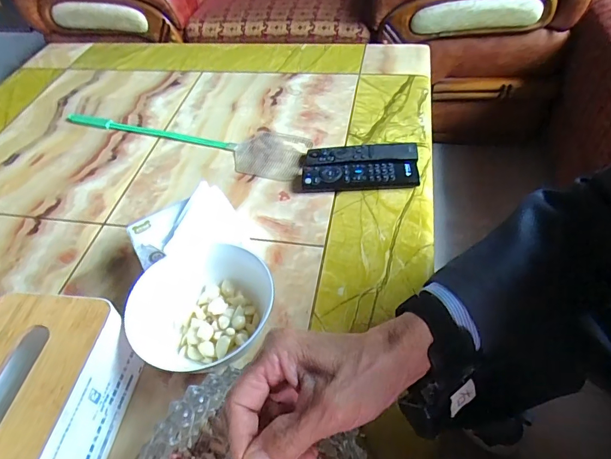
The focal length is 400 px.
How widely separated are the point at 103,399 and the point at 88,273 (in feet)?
0.669

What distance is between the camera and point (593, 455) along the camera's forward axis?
2.236 ft

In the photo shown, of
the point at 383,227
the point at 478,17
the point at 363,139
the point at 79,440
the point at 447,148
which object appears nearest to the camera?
the point at 79,440

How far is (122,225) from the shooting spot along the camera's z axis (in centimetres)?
55.4

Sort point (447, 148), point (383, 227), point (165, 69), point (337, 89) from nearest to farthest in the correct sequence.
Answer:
1. point (383, 227)
2. point (337, 89)
3. point (165, 69)
4. point (447, 148)

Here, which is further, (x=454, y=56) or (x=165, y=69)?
(x=454, y=56)

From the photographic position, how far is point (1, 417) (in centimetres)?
30.5

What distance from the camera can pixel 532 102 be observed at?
47.68 inches

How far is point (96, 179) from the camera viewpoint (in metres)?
0.631

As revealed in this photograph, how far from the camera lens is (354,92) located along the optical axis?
28.98 inches

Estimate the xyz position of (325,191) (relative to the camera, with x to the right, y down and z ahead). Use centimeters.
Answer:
(2.8, -5.4, 56.1)

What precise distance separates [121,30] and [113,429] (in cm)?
123.7

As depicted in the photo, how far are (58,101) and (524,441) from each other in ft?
3.613

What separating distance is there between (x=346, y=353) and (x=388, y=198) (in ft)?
1.111

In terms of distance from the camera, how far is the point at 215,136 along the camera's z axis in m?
0.689

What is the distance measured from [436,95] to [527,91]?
10.18 inches

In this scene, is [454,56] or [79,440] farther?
[454,56]

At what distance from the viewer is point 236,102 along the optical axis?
2.440ft

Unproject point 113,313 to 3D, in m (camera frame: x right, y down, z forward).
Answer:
(-0.176, 0.077, 0.364)

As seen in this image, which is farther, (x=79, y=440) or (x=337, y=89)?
(x=337, y=89)

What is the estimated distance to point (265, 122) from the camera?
68.9 cm

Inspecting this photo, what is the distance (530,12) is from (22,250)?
1.237 meters

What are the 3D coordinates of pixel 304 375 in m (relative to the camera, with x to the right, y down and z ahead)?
(-0.001, 0.091, 0.244)
